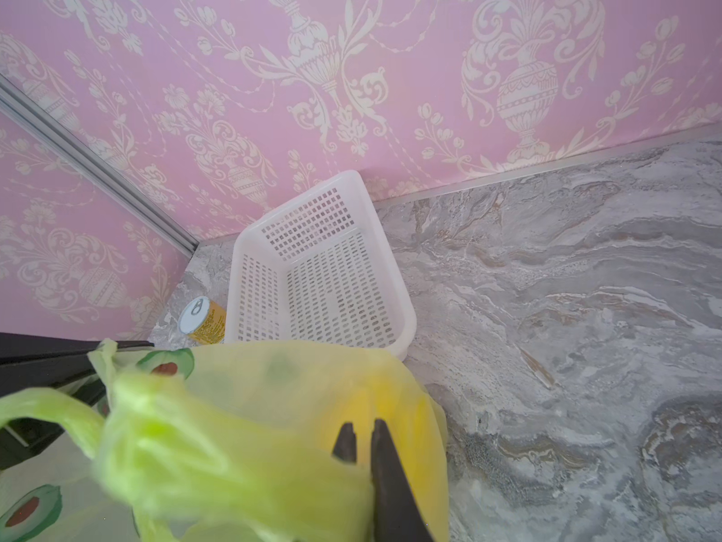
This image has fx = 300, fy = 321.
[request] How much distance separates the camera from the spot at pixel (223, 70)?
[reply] 48.7 centimeters
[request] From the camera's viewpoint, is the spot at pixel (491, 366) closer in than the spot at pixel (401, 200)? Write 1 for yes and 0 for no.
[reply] 1
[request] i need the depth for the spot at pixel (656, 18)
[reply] 35.4 centimeters
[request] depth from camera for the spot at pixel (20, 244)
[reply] 58.4 centimeters
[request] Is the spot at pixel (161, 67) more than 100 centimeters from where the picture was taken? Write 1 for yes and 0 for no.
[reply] 0
